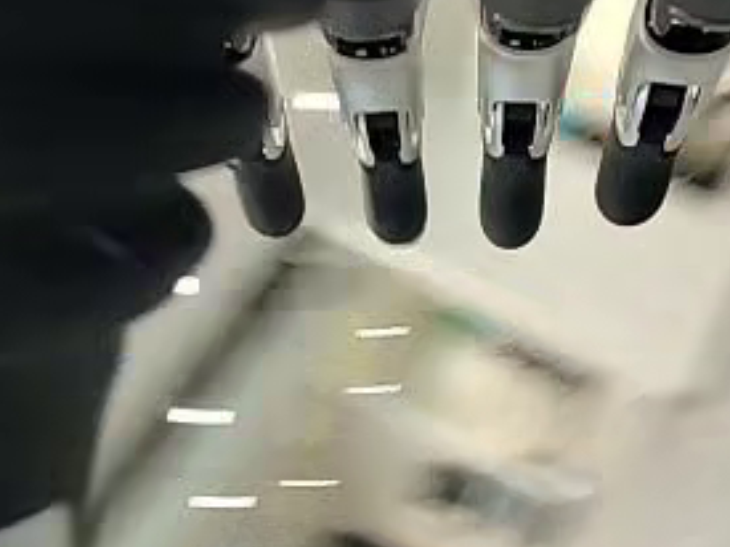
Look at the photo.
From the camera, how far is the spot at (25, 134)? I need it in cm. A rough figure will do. Close to 8 cm.
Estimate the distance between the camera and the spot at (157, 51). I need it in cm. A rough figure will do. Somewhere near 8 cm.
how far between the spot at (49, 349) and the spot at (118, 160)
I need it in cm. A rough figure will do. It comes to 5 cm.
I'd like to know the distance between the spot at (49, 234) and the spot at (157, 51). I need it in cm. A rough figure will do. Close to 2 cm.
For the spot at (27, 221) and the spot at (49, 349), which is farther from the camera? The spot at (49, 349), it's more distant.
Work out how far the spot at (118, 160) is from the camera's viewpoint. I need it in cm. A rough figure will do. Its depth is about 9 cm.
